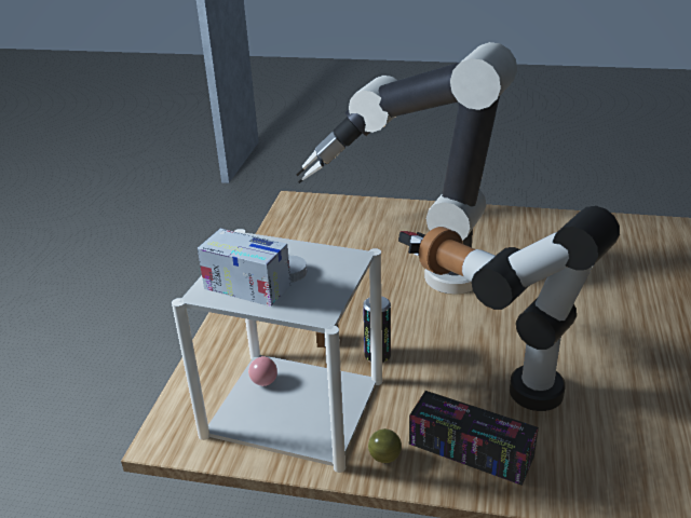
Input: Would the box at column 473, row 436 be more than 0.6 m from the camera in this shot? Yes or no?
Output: Yes
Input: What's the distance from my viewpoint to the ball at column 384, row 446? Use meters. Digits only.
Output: 1.24
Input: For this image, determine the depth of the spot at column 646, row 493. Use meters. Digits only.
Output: 1.20
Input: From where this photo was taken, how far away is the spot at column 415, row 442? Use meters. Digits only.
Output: 1.29
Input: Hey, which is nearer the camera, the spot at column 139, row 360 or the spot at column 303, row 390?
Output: spot at column 303, row 390
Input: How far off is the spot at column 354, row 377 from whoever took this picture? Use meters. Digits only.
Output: 1.44
